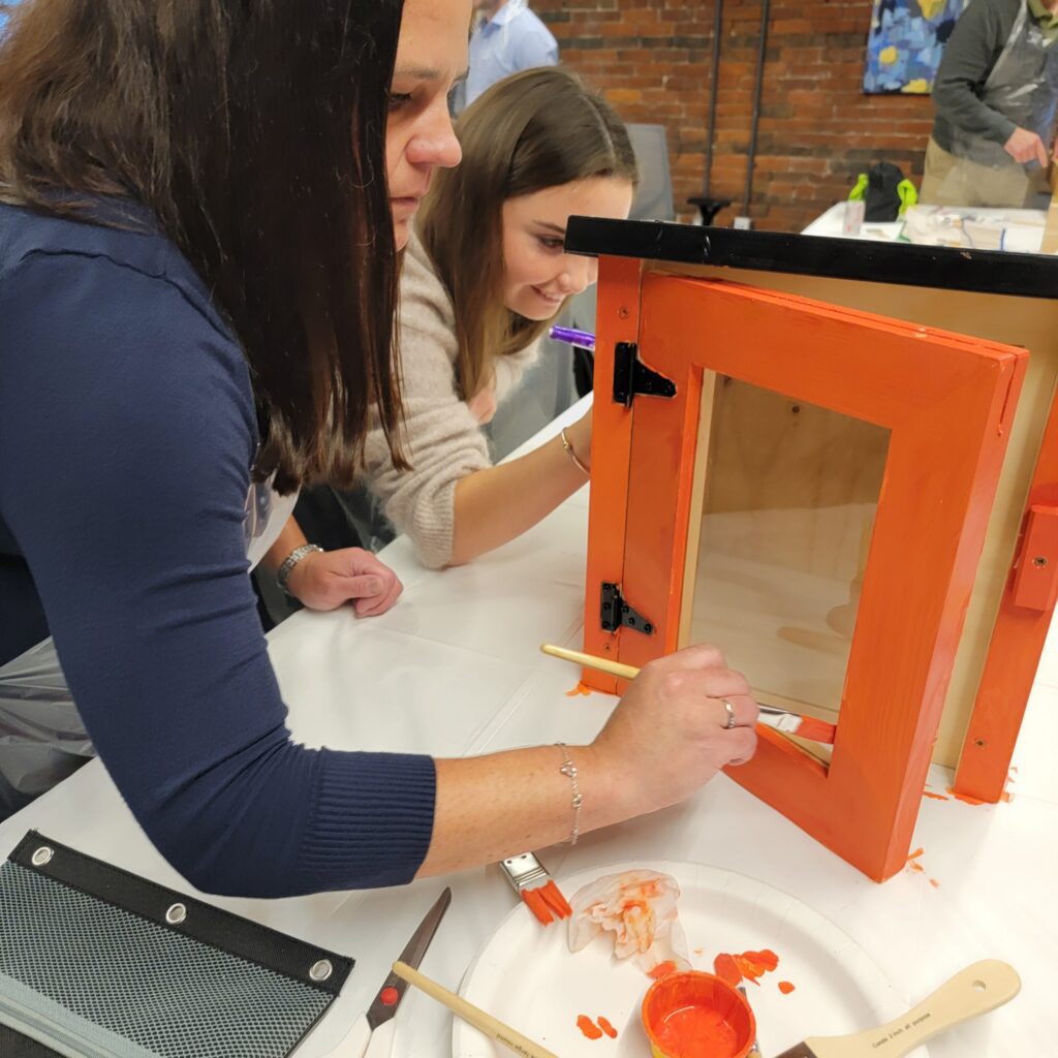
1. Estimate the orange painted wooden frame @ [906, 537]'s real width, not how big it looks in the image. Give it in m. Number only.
0.247
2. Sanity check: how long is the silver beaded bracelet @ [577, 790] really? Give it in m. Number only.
0.058
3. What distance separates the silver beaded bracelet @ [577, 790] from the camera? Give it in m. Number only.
0.735
